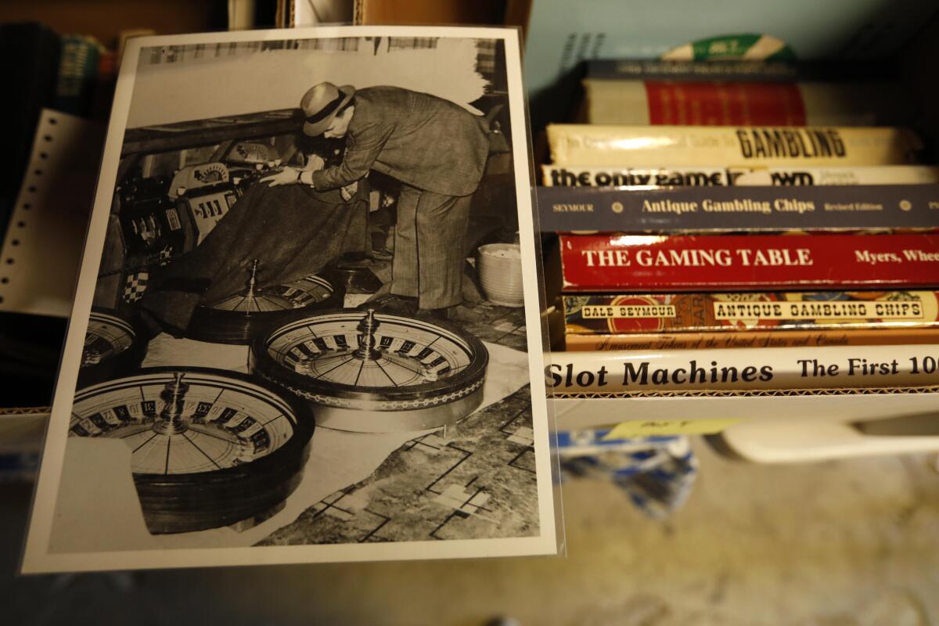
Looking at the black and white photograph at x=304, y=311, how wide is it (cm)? 23.3
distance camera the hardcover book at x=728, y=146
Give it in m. 0.388
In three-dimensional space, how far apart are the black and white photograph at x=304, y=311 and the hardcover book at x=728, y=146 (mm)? 260
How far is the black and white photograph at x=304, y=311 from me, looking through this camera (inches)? 12.6
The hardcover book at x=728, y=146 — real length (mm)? 218
